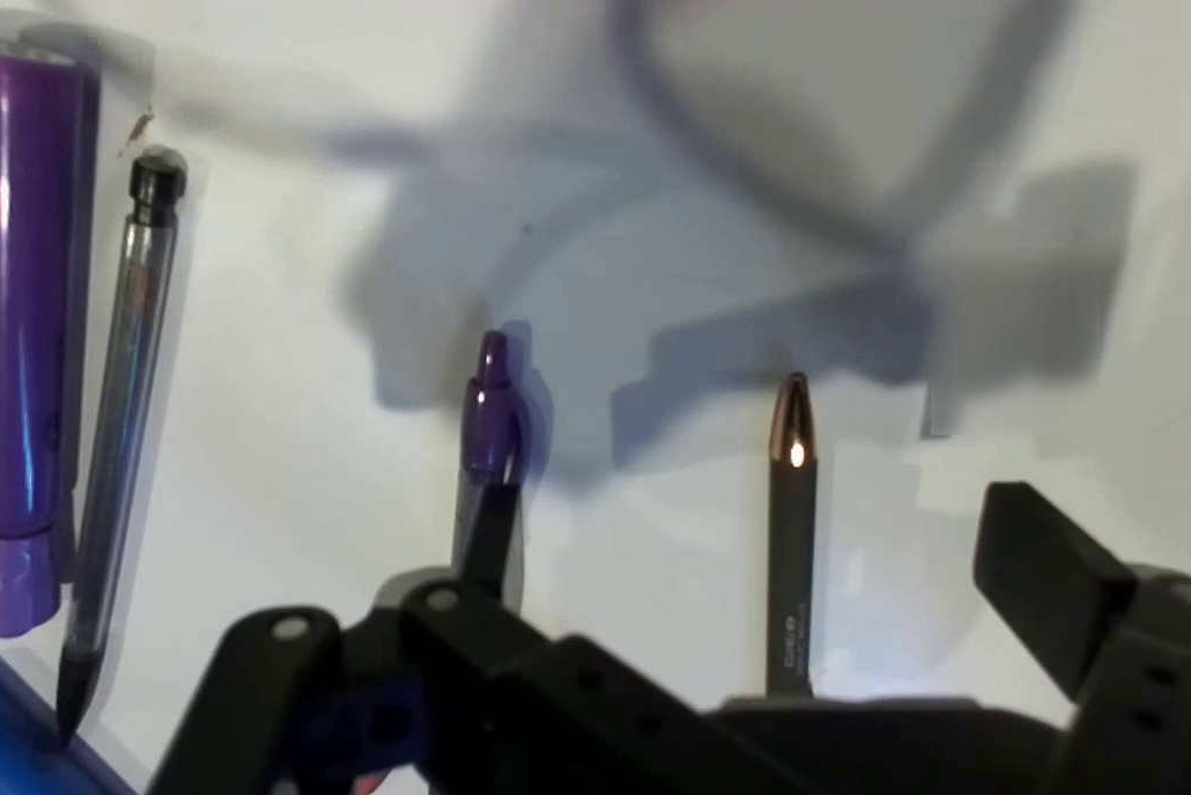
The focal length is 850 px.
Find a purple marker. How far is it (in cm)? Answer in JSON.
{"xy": [20, 301], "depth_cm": 15.9}
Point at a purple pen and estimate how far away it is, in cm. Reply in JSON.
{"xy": [490, 427], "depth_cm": 18.6}
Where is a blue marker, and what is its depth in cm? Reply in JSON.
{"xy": [9, 741], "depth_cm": 20.3}
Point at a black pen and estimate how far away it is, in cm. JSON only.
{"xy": [793, 544], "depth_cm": 20.8}
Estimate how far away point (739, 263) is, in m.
0.184
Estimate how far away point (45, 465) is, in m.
0.175
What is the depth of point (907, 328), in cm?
19.3
